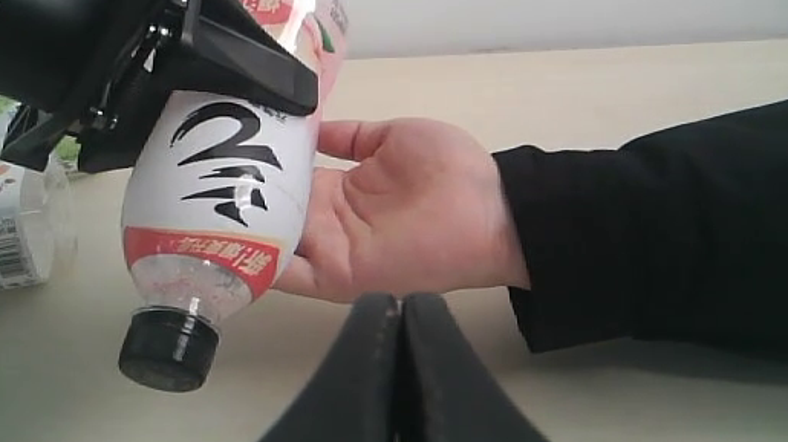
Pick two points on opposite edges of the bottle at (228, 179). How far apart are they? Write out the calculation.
Physical size ≈ 5.7 cm
Endpoints: (149, 140), (304, 217)
Size in pixels = √((304 - 149)² + (217 - 140)²) = 173 px
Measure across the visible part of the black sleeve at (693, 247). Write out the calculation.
Physical size ≈ 9.4 cm
Endpoints: (690, 124), (696, 341)
Size in pixels = √((696 - 690)² + (341 - 124)²) = 217 px
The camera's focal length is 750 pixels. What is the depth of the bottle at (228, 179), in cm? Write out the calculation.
Depth = focal length × physical size / size in pixels = 750 × 5.7 / 173 = 24.7 cm
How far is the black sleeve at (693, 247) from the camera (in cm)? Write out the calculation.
Depth = focal length × physical size / size in pixels = 750 × 9.4 / 217 = 32.5 cm
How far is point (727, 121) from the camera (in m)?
0.335
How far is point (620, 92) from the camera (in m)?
0.620
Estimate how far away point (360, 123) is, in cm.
34.1
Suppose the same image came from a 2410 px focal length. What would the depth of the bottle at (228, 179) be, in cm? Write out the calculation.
Depth = focal length × physical size / size in pixels = 2410 × 5.7 / 173 = 79.4 cm
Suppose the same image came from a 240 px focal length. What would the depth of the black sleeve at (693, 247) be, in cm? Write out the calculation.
Depth = focal length × physical size / size in pixels = 240 × 9.4 / 217 = 10.4 cm
